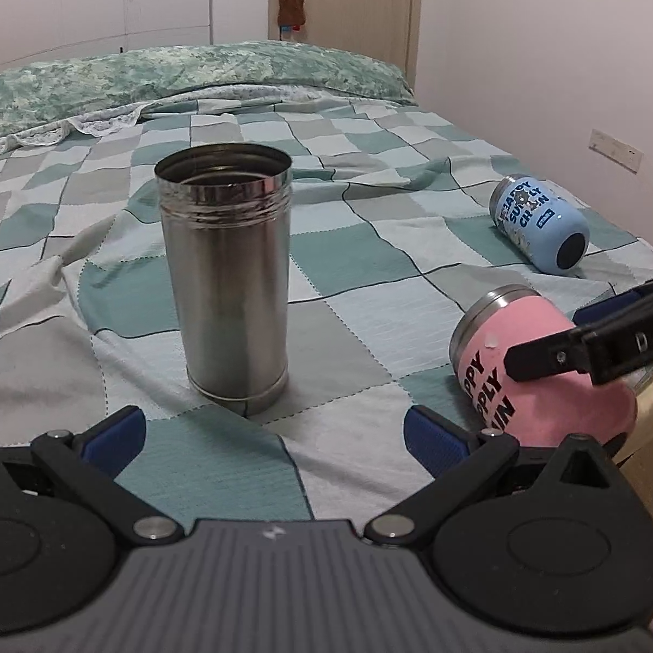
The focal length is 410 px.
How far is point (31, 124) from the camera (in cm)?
82.0
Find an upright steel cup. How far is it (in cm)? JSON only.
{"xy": [228, 277], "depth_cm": 18.8}
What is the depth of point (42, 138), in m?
0.759
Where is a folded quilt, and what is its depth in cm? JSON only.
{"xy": [114, 87], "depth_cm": 86.6}
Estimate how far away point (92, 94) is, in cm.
86.0
